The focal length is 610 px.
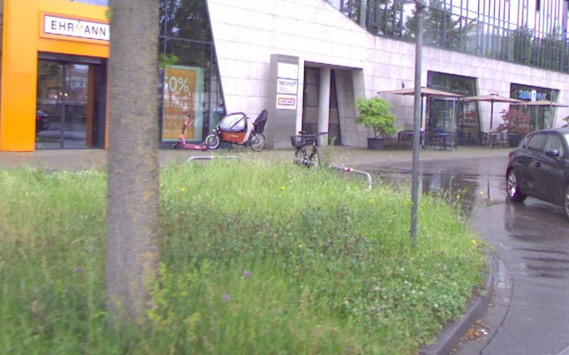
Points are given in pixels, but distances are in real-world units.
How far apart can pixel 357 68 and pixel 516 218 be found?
18.2 meters

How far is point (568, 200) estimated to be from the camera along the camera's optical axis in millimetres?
9734

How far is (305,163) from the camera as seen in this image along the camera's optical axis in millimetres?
11855

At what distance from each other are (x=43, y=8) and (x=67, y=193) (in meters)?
9.94

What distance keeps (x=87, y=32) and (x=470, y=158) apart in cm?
1529

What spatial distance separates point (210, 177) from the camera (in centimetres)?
936

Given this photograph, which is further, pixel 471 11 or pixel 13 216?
pixel 471 11

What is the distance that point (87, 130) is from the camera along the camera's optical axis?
18271mm

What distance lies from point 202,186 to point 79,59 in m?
9.75

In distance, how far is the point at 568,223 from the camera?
958 centimetres

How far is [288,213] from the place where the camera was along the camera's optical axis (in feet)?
24.3

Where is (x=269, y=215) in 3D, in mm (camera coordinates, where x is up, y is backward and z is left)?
(-421, -7266, 190)

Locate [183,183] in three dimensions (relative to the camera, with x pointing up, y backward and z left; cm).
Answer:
(-7, -768, 129)

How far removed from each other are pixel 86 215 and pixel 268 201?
7.49 ft

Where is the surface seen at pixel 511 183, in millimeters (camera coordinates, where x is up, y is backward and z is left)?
(-92, -12451, -4376)

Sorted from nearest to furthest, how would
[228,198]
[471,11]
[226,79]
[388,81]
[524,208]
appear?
[228,198] < [524,208] < [226,79] < [388,81] < [471,11]

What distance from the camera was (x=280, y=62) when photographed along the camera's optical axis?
71.7 feet

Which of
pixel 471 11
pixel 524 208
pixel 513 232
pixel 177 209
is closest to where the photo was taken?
pixel 177 209

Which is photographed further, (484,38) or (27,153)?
(484,38)

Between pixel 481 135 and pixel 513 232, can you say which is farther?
pixel 481 135

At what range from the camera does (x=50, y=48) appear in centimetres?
1559

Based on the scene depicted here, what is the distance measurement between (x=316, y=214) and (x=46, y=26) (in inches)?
446

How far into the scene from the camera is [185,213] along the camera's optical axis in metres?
6.64
